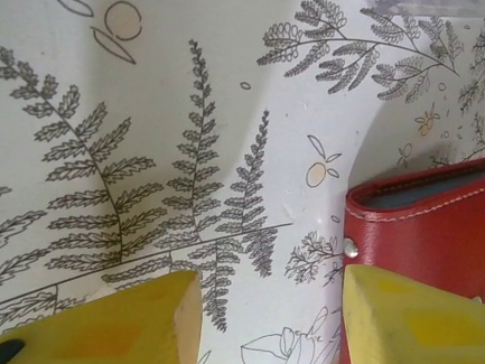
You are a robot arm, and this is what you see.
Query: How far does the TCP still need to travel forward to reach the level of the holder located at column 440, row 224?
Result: Close to 44 millimeters.
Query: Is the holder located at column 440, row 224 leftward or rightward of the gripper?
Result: The holder located at column 440, row 224? right.
